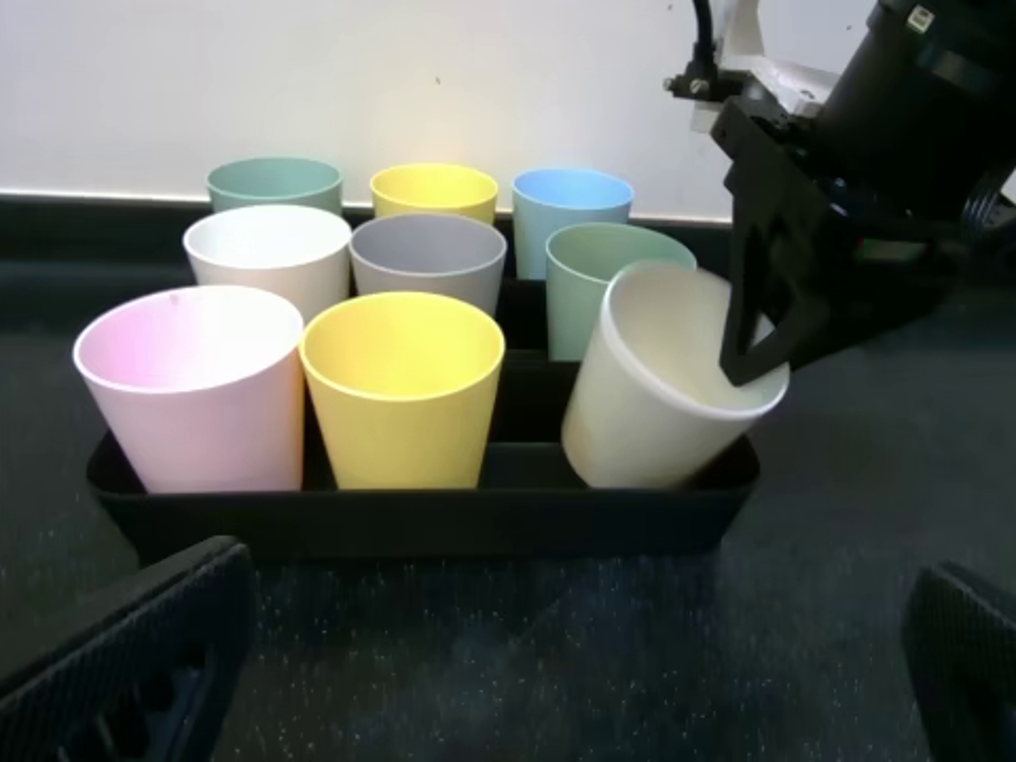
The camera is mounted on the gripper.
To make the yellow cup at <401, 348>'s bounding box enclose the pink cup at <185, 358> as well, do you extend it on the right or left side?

Left.

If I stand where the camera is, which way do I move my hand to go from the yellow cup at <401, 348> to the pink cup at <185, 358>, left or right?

Left.

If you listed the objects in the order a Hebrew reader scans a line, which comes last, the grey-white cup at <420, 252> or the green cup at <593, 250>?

The grey-white cup.

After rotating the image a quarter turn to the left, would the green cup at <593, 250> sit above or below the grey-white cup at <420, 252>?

Above.

